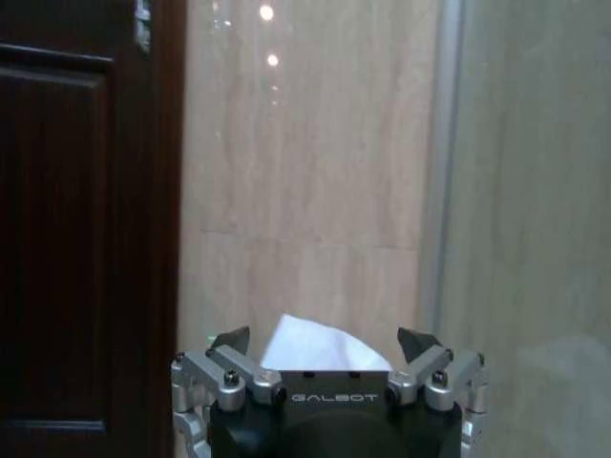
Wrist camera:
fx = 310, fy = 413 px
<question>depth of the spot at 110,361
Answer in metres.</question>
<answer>It's 0.729 m away.</answer>
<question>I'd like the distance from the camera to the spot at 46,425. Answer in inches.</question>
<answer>About 28.5 in from the camera.</answer>
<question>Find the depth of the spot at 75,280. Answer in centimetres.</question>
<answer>Approximately 70.9 cm.</answer>
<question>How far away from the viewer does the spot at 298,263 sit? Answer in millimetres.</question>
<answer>It's roughly 654 mm from the lens.</answer>
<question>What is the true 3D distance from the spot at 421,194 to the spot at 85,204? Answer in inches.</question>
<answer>Around 29.7 in, point to point.</answer>
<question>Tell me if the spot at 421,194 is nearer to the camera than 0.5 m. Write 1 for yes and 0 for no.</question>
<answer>0</answer>
